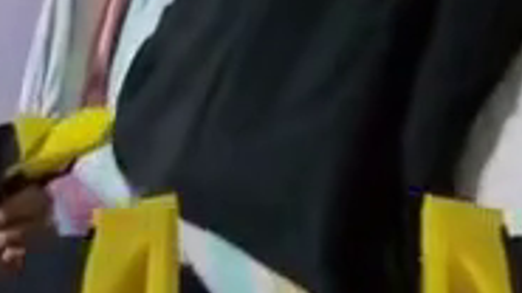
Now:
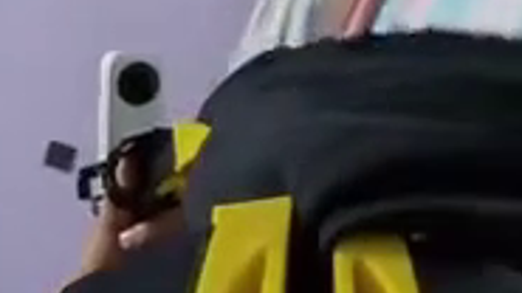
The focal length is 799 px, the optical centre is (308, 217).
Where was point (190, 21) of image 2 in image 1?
[8, 65]
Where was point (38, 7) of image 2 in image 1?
out of view
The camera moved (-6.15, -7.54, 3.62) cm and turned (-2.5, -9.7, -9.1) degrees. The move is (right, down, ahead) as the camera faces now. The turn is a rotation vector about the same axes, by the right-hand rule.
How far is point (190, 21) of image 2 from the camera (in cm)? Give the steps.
In image 1: (8, 65)
Lens distortion: too large to triangulate
Depth by eye ~ 229.6 cm
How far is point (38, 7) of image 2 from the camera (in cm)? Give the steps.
In image 1: out of view, so can't triangulate
Depth by eye ~ 220.3 cm
